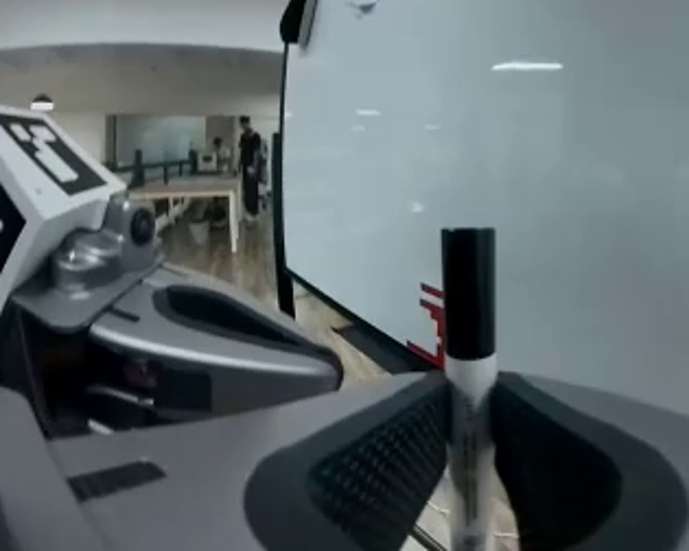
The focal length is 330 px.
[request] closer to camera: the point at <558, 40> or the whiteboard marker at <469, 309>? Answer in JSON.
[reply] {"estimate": "whiteboard marker at <469, 309>"}
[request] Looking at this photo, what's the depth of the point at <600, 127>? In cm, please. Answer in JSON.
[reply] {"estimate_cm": 17.7}
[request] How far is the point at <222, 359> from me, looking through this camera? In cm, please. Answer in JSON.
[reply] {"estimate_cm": 12.8}
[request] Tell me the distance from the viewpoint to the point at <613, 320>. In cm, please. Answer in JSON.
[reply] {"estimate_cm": 20.4}
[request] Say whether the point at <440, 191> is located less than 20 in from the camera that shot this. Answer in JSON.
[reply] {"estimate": true}
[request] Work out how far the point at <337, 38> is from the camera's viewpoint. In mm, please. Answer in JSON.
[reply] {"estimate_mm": 481}
